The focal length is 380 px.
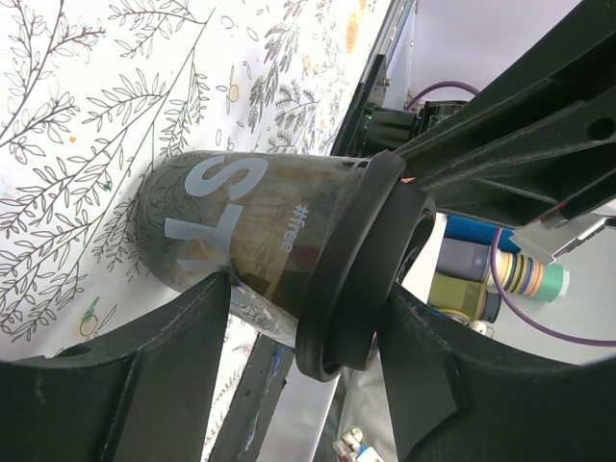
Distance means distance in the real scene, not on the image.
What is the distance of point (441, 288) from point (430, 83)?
1943mm

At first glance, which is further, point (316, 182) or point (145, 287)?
point (145, 287)

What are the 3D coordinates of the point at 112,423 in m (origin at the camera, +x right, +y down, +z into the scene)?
(-0.030, 0.030, 0.060)

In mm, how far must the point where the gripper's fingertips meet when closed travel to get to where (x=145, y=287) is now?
74

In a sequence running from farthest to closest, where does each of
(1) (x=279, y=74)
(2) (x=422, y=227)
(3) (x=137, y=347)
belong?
(1) (x=279, y=74), (2) (x=422, y=227), (3) (x=137, y=347)

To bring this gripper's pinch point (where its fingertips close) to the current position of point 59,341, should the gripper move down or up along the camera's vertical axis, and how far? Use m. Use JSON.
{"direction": "down", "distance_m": 0.021}

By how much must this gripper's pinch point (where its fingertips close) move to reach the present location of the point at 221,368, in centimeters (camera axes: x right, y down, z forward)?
(-5.4, 7.7, 11.7)

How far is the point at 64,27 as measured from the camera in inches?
4.41

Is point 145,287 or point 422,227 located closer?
point 422,227

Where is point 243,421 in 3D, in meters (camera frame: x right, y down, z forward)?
(-0.051, 0.167, 0.337)

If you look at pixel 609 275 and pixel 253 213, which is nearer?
pixel 253 213

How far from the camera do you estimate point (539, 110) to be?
0.164 m

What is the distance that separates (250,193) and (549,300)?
273.3cm

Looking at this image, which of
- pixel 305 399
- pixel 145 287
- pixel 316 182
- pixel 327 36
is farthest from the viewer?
pixel 305 399

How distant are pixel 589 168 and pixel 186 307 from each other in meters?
0.171

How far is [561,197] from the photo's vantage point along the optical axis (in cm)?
16.8

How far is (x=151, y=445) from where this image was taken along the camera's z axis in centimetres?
7.4

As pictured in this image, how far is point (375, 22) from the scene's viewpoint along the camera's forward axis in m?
0.419

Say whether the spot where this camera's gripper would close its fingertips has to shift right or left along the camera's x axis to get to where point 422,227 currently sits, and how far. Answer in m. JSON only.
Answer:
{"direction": "right", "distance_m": 0.049}

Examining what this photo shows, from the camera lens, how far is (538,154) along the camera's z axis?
0.144m

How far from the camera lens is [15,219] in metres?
0.113

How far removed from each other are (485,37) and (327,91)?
1.416 feet

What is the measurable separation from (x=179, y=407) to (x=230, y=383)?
8.45 inches

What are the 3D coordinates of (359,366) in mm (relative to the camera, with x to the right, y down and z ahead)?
(19, 42, 120)

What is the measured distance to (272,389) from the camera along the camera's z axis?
0.389 m

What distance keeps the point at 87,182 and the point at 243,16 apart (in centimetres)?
12.0

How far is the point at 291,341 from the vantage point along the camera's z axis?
13.2 centimetres
